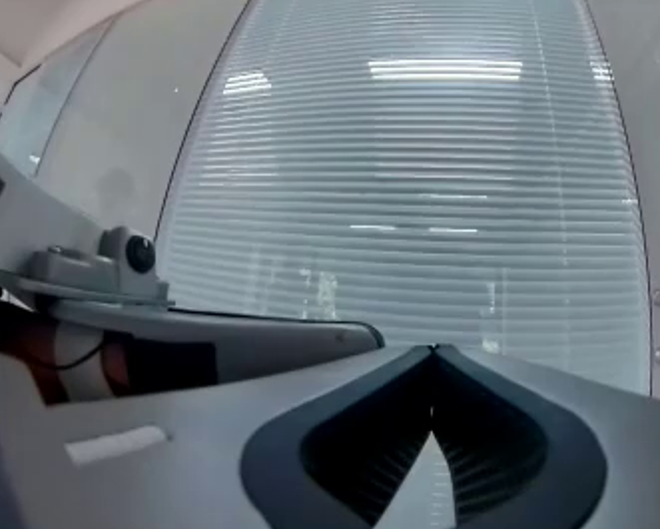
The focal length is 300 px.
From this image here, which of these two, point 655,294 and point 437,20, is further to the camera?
point 437,20

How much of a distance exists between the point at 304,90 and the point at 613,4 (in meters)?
0.904

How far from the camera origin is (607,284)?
15.46 inches

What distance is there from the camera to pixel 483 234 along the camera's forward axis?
0.492 m

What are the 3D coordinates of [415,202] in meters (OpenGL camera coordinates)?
(0.158, 0.115, -0.545)

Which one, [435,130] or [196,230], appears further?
[196,230]

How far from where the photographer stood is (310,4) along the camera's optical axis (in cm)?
72.9

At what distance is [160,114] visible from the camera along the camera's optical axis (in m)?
0.864

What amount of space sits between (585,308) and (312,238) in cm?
53.3

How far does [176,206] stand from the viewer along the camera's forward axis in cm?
77.2

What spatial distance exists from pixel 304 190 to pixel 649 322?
730mm

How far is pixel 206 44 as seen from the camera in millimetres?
852

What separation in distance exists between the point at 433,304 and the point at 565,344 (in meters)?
0.247

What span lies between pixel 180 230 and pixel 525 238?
771 mm

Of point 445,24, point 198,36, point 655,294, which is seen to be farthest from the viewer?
point 198,36

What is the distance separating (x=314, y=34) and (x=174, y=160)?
509mm

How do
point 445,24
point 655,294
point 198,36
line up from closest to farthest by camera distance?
point 655,294 < point 445,24 < point 198,36

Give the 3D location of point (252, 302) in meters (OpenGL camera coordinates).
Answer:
(-0.159, -0.078, -0.651)

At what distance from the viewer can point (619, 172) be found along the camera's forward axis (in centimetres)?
38.7

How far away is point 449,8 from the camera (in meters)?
0.564

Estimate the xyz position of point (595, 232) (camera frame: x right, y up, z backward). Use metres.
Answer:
(0.474, 0.038, -0.407)

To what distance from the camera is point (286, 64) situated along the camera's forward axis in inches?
28.08
